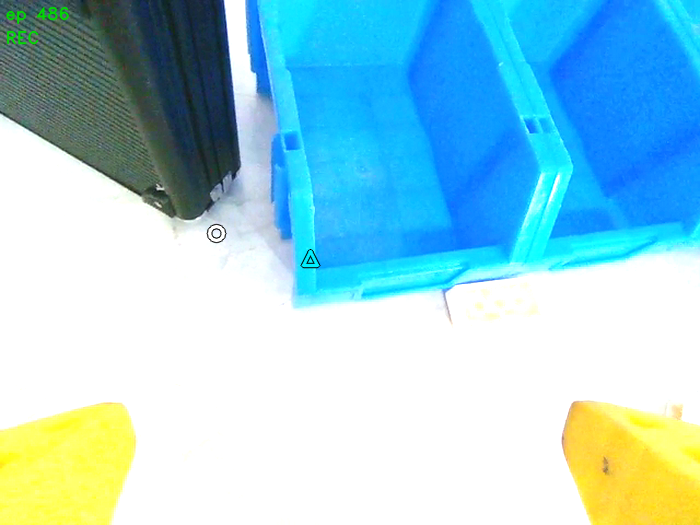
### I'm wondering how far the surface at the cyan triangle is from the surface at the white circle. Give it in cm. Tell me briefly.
Roughly 11.1 cm in a straight line.

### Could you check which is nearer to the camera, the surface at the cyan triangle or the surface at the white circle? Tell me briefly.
The surface at the cyan triangle, it seems.

